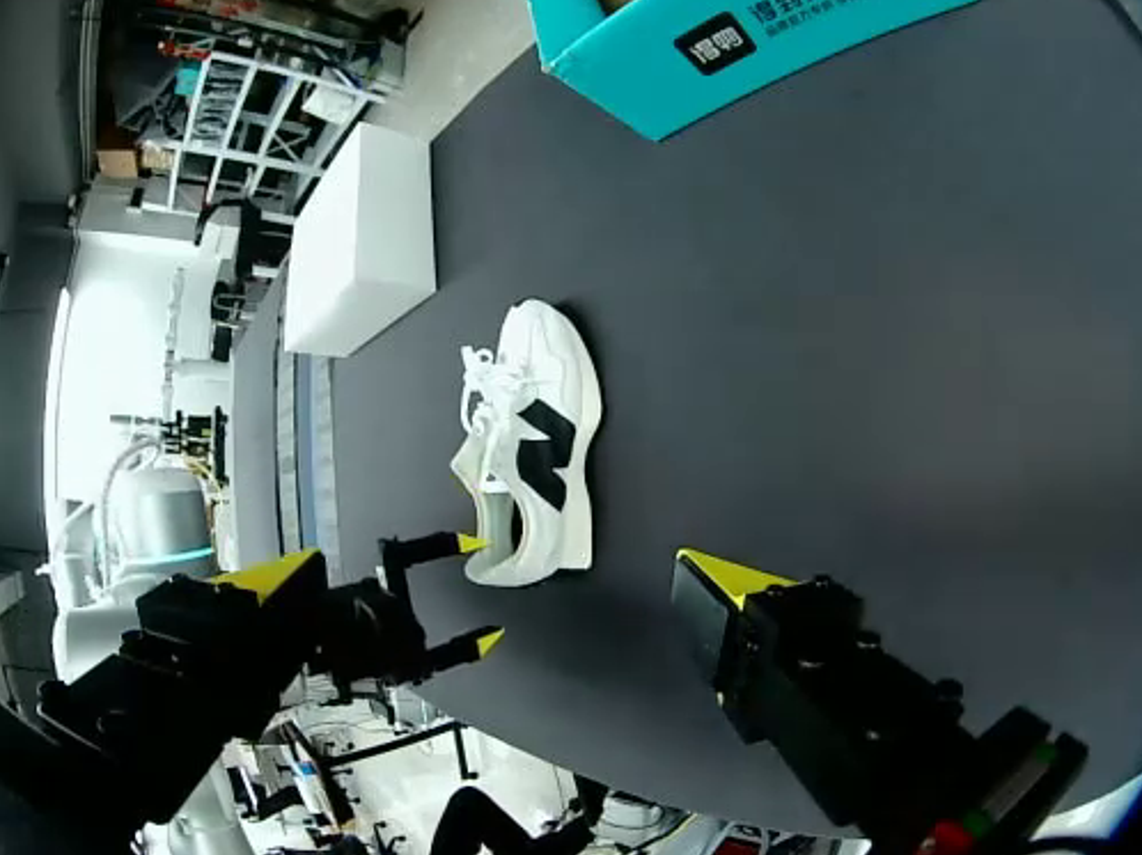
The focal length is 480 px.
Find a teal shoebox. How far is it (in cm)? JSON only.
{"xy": [684, 72], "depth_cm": 32.6}
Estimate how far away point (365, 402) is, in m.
0.917
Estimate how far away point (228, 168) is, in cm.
403.0
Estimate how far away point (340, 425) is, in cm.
102.2
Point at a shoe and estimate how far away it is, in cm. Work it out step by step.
Pixel: (530, 427)
Endpoints: (517, 585), (538, 301)
Span in the image = sqrt((538 - 517)**2 + (585 - 301)**2) = 285 px
Physical span ~ 28.1 cm
Distance from the camera = focal length * physical span / span in the image = 480 * 28.1 / 285 = 47.3 cm
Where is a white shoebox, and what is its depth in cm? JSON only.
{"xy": [363, 267], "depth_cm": 64.9}
